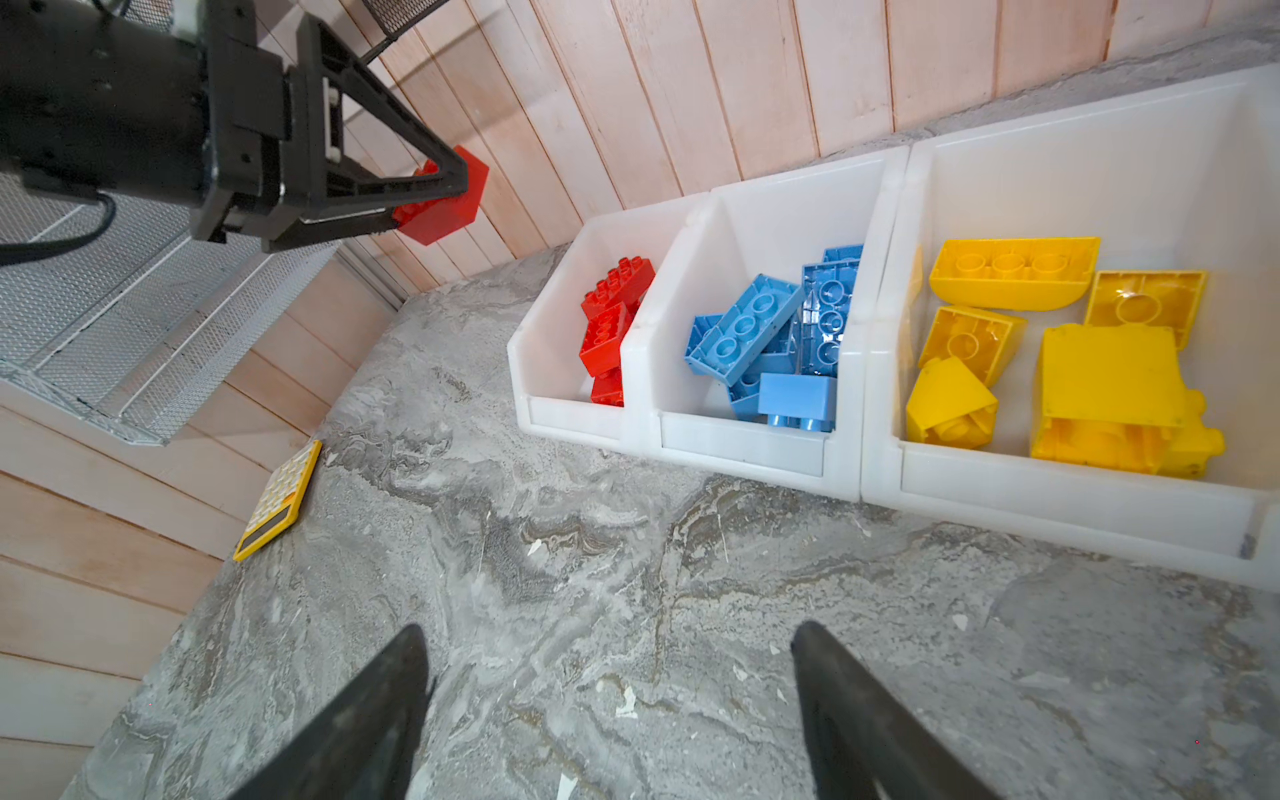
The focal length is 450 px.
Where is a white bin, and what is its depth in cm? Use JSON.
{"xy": [1073, 185], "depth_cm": 21.9}
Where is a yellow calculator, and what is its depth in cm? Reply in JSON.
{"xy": [273, 518], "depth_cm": 51.0}
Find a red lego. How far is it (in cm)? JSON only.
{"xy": [624, 287], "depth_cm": 37.0}
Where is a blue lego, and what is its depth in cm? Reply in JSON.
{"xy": [797, 398], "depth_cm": 21.0}
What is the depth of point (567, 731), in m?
0.24
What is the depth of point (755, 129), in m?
0.46
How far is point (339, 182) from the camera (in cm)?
18.0
